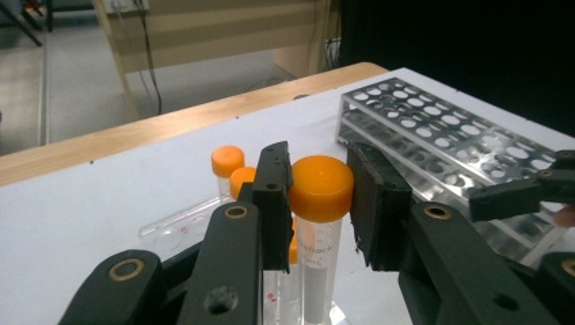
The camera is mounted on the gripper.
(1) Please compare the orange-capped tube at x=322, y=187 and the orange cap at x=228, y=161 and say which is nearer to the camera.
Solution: The orange-capped tube.
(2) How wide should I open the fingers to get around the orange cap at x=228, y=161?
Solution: 0.7 inches.
